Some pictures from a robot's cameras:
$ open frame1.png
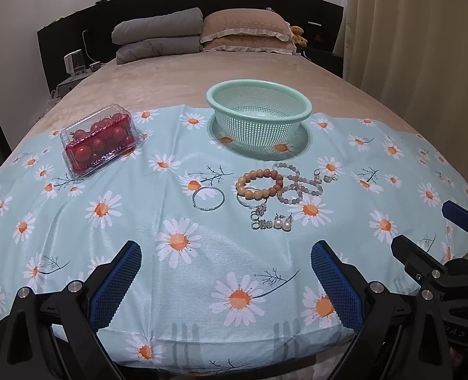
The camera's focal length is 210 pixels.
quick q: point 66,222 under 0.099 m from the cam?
no
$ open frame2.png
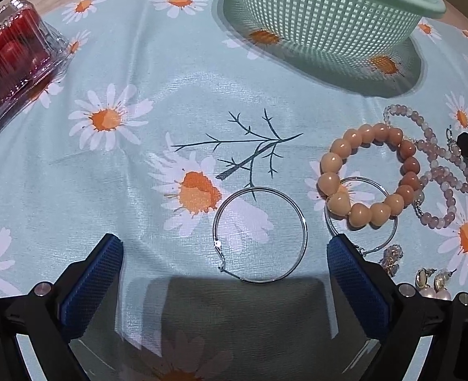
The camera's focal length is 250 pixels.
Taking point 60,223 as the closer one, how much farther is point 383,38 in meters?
About 0.024 m further away.
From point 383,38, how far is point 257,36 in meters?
0.096 m
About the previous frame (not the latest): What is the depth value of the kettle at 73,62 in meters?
It's 1.091 m away.
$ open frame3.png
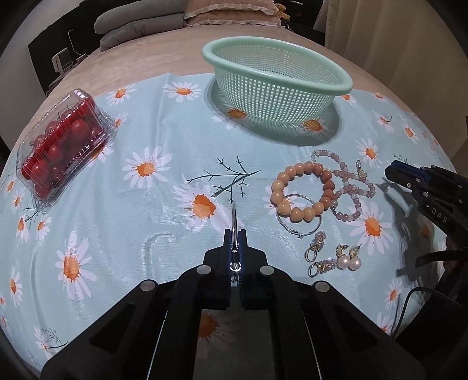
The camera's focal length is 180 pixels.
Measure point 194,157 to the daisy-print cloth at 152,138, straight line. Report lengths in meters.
Approximately 0.063 m.
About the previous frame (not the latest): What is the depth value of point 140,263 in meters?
That's 0.099 m.
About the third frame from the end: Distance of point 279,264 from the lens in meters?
About 0.232 m.
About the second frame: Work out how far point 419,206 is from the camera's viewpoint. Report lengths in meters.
It's about 0.116 m away.
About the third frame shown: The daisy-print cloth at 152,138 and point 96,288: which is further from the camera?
Probably the daisy-print cloth at 152,138.
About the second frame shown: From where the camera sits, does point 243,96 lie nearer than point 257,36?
yes
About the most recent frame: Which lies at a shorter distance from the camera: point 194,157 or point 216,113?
Point 194,157 is closer to the camera.
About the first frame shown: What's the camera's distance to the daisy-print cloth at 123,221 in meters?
0.255 m.
